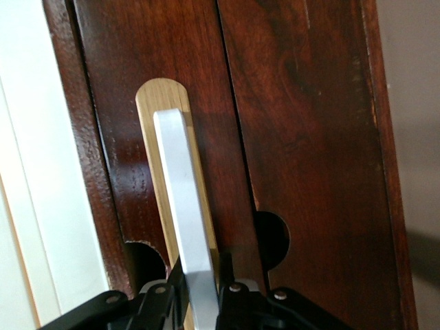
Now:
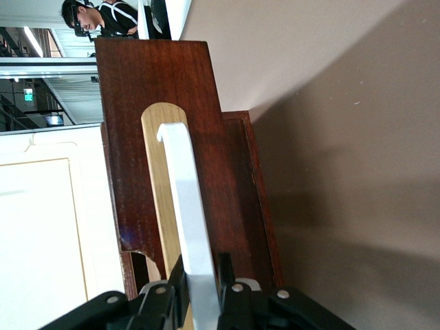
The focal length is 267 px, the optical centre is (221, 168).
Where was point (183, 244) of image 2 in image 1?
moved
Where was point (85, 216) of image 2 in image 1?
[31, 204]
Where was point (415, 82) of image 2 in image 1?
out of view
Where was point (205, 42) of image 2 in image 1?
out of view
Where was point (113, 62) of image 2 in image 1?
moved
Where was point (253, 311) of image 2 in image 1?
on the gripper
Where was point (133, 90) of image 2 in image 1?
moved
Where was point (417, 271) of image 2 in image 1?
out of view
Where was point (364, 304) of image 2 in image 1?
out of view
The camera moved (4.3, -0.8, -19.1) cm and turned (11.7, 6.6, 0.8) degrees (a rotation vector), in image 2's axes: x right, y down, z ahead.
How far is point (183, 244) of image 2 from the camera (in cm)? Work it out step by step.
Match in image 1: it moved, so can't triangulate
Estimated depth ~ 13.6 cm
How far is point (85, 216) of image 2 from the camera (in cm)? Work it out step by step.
Match in image 1: (31, 204)
Lens distortion: small
Without the rotation = (31, 204) rotated by (-11.7, -6.6, -0.8) degrees = (-31, 272)
Disparity in x = -31 - 85 = -116 px
Pixels from centre = -31 - 221 = -252 px
Depth = (focal length * move right - pixels from centre * move ahead) / disparity = (267 * 4.3 - (-252) * (-19.1)) / (-116) = (1148.1 - 4813.2) / (-116) = -3665.1 / (-116) = 31.6 cm
